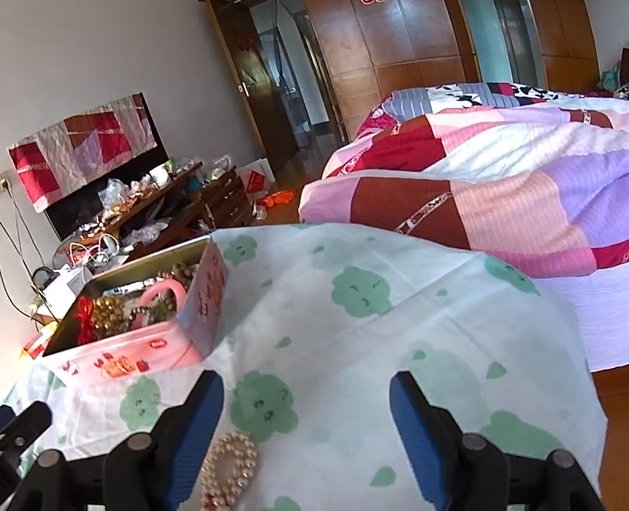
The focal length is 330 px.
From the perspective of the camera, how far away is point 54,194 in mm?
1133

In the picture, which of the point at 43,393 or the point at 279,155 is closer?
the point at 43,393

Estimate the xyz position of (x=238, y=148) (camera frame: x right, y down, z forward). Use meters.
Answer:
(-0.676, -0.994, 2.855)

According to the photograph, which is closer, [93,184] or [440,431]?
[440,431]

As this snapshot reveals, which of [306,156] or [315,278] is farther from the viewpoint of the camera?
[306,156]

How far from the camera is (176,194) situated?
173.8cm

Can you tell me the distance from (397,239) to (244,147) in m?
2.924

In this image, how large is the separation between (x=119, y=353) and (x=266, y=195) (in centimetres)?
248.8

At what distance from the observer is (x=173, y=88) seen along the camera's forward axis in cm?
212.9

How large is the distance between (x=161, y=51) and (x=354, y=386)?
9.038 feet

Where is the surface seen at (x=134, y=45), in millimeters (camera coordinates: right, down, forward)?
(-1253, -1564, 1754)

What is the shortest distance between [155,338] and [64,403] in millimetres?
155

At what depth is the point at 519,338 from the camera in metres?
0.172

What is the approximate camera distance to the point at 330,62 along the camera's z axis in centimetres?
264.3

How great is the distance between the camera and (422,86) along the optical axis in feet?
8.269

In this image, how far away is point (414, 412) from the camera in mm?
85

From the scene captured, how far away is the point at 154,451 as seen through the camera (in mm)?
64
